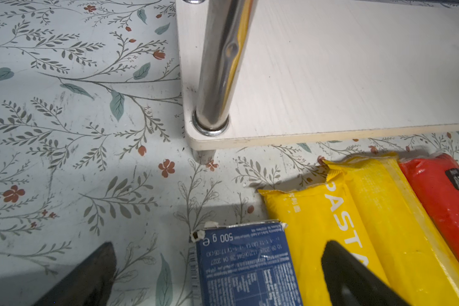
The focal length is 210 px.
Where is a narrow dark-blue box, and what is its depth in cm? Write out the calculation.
Location: (244, 284)
Endpoints: (192, 280), (293, 270)
Apparent span = √((293 − 192)² + (280 − 270)²) = 101 px
Actual span ≈ 7.5 cm
Distance = focal length × actual span / apparent span = 210 × 7.5 / 101 = 15.6 cm
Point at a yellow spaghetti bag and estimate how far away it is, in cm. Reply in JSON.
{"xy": [426, 276], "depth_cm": 17.2}
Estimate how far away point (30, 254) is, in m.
0.162
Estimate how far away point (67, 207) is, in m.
0.181
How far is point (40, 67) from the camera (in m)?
0.242
